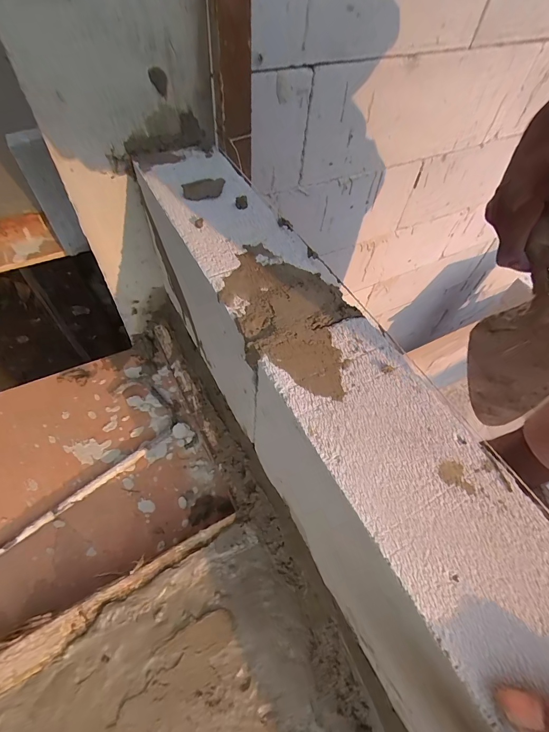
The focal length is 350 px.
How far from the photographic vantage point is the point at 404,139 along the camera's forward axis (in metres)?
0.79

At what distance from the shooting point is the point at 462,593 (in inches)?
7.13

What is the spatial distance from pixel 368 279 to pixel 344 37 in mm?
662

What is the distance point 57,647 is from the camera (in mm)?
340

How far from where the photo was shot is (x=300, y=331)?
0.885 feet

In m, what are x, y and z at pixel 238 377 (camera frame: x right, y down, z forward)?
(-0.034, 0.011, 0.335)

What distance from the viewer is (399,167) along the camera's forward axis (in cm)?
84.1

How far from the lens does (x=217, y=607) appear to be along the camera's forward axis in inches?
14.64

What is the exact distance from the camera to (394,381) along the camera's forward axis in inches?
9.91

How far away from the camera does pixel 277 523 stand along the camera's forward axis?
0.41m

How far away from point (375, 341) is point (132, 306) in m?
0.41

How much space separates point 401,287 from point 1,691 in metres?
1.36

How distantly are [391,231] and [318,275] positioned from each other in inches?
32.91

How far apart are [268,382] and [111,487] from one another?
1.157ft

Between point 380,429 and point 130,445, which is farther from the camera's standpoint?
point 130,445

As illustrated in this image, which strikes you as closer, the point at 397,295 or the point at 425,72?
the point at 425,72

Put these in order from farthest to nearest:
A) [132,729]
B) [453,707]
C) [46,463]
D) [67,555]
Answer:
[46,463], [67,555], [132,729], [453,707]

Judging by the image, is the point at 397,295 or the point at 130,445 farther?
the point at 397,295

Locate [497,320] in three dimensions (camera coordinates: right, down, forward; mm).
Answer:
(206, -42, 324)

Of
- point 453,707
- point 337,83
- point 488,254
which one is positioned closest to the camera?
point 453,707

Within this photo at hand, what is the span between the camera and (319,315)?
0.28 m

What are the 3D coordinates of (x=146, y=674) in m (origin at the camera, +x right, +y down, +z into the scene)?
(-0.123, 0.297, 0.338)

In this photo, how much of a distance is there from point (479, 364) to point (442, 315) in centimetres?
158.7
